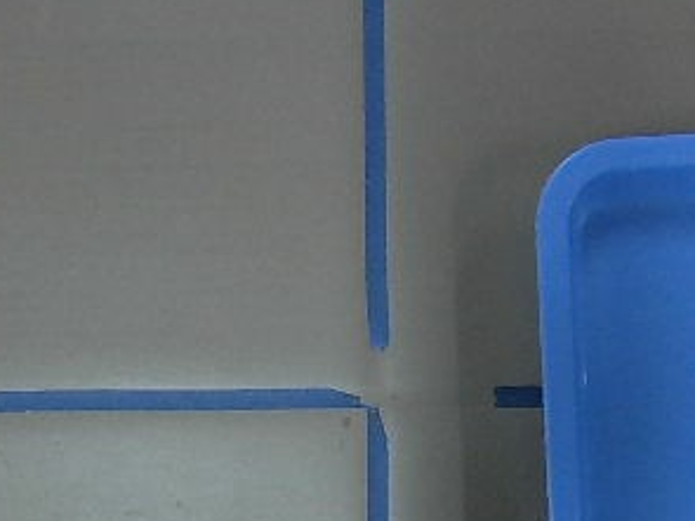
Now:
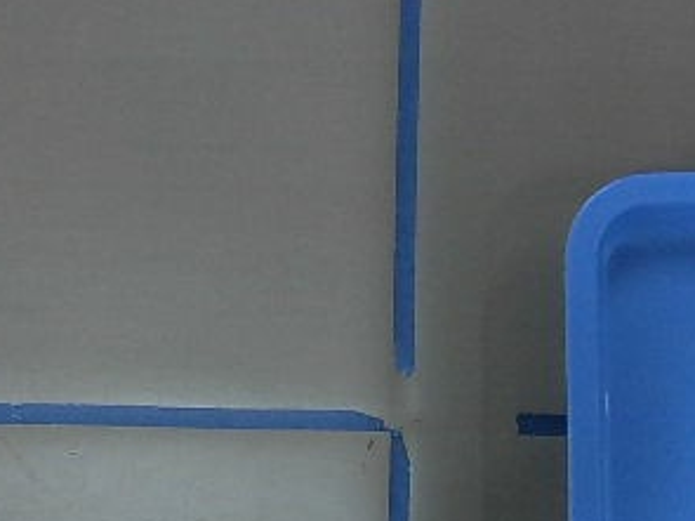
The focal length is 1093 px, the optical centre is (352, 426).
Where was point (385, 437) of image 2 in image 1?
[362, 414]
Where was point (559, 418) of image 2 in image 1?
[535, 390]
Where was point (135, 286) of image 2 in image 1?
[105, 269]
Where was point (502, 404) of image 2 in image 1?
[478, 377]
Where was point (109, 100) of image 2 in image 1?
[73, 81]
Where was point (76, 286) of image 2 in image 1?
[46, 271]
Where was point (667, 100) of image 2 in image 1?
[638, 63]
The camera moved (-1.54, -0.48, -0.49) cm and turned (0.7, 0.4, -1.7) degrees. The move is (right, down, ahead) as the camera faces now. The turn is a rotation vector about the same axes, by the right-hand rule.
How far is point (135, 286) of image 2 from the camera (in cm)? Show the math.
In image 1: (105, 269)
Lens distortion: small
With the camera's turn undone = (105, 269) rotated by (-0.7, -0.4, 1.7) degrees = (102, 275)
Parallax in x = 102 - 135 = -33 px
Pixels from centre = 102 - 352 = -250 px
Depth = (focal length × move right - pixels from centre × move ahead) / parallax = (1093 × (-1.54) - (-250) × (-0.49)) / (-33) = (-1683.22 - 122.5) / (-33) = -1805.72 / (-33) = 54.7 cm
